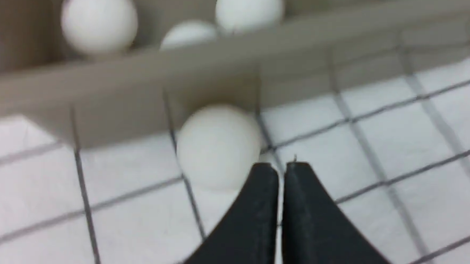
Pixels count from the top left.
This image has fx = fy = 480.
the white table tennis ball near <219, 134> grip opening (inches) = 1.6
